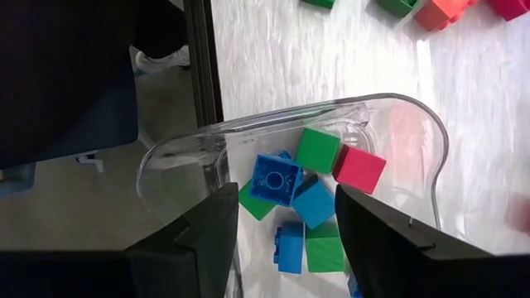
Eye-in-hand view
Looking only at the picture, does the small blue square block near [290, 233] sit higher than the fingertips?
no

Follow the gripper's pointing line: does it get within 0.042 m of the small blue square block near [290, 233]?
no

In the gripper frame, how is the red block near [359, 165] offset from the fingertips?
0.064 m to the right, then 0.031 m down, then 0.098 m forward

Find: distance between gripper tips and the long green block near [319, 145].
0.106 m

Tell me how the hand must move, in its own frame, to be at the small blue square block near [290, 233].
0.011 m to the right, then 0.092 m down, then 0.093 m forward

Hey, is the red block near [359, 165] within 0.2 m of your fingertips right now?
yes

